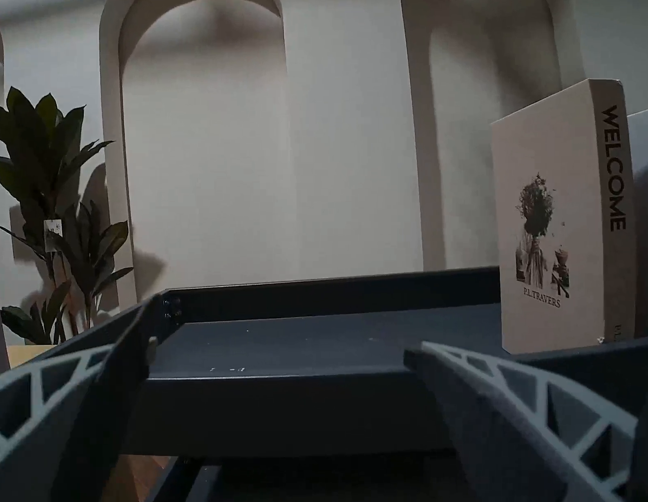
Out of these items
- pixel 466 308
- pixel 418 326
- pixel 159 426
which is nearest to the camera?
pixel 159 426

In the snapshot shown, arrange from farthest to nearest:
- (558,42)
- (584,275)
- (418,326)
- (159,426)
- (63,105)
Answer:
(558,42)
(63,105)
(418,326)
(584,275)
(159,426)

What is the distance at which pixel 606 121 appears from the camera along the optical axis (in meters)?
0.255

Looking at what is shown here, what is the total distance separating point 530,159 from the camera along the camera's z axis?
34.5 centimetres

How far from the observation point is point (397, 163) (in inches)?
63.08

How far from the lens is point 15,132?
122.2 centimetres

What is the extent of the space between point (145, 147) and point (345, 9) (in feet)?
3.522

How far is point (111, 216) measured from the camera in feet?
5.227

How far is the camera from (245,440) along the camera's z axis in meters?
0.262

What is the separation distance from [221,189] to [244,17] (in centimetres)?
80.2

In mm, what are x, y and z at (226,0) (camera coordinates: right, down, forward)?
(-435, -1158, 1699)

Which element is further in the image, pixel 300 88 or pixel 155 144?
pixel 155 144

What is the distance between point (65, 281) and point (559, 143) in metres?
1.578

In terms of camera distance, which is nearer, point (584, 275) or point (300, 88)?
point (584, 275)

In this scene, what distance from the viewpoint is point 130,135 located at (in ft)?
5.707

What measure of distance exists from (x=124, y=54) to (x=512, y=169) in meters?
1.928

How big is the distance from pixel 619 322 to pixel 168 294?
548 mm

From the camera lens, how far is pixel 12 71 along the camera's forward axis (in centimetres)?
149.1

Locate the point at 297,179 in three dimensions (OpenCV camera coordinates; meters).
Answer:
(-0.100, -0.282, 1.592)

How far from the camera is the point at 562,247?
0.313m

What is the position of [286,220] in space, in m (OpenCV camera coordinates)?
(-0.163, -0.133, 1.790)

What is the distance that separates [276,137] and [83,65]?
2.942 ft

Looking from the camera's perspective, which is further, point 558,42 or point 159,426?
point 558,42
